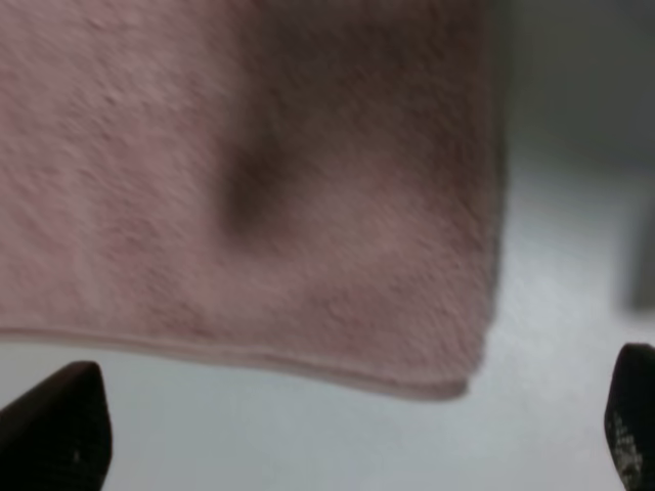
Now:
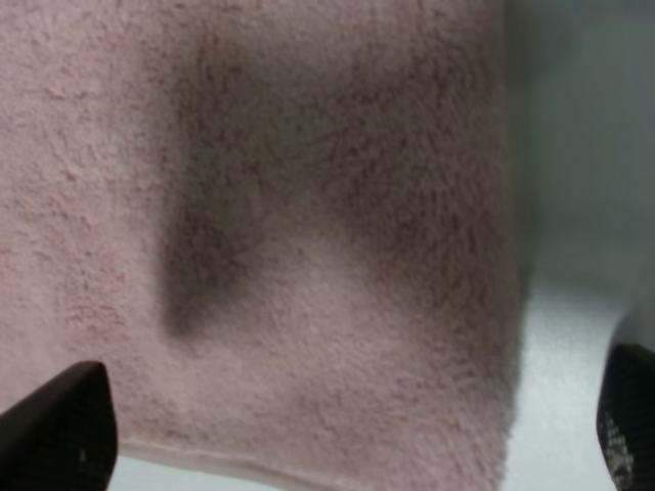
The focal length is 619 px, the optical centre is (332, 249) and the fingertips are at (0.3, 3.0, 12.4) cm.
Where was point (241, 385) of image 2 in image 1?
[260, 287]
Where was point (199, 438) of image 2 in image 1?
[223, 335]
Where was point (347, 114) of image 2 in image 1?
[356, 43]
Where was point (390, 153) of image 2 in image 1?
[391, 77]
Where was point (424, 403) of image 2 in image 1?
[417, 293]
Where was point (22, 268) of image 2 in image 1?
[65, 185]
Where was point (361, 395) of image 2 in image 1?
[364, 290]
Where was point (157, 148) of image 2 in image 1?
[189, 75]
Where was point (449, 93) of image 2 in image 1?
[444, 23]
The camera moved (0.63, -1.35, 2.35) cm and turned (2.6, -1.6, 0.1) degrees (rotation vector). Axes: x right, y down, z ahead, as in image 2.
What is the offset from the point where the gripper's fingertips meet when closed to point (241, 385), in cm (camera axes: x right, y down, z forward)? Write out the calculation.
Match in image 1: (260, 287)
Lens distortion: small
Without the rotation = (260, 287) rotated by (-2.6, 1.6, -0.1) degrees = (277, 315)
Shift in y = 315 - 385 = -70 px
Pixels from centre = 315 - 249 = 66 px
Depth = (focal length × move down - pixels from centre × move ahead) / shift = (619 × (-1.35) - 66 × 2.35) / (-70) = (-835.65 - 155.1) / (-70) = -990.75 / (-70) = 14.2 cm
Right of the camera = (x - centre x) × depth / focal length = (241 - 332) × 14.2 / 619 = -2.1 cm
Down from the camera = (y - centre y) × depth / focal length = (385 - 249) × 14.2 / 619 = 3.1 cm
From the fingertips = (right, down, depth) - fingertips = (-2.1, 3.1, 14.2) - (0.3, 3.0, 12.4) = (-2.4, 0.1, 1.8) cm
Would the fingertips close on that exact spot? no
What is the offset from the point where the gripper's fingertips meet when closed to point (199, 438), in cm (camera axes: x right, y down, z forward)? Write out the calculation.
Match in image 1: (223, 335)
Lens distortion: small
Without the rotation = (223, 335) rotated by (-2.6, 1.6, -0.1) degrees = (240, 364)
Shift in y = 364 - 438 = -74 px
Pixels from centre = 364 - 249 = 115 px
Depth = (focal length × move down - pixels from centre × move ahead) / shift = (619 × (-1.35) - 115 × 2.35) / (-74) = (-835.65 - 270.25) / (-74) = -1105.9 / (-74) = 14.9 cm
Right of the camera = (x - centre x) × depth / focal length = (199 - 332) × 14.9 / 619 = -3.2 cm
Down from the camera = (y - centre y) × depth / focal length = (438 - 249) × 14.9 / 619 = 4.5 cm
From the fingertips = (right, down, depth) - fingertips = (-3.2, 4.5, 14.9) - (0.3, 3.0, 12.4) = (-3.5, 1.5, 2.5) cm
Would the fingertips close on that exact spot? no
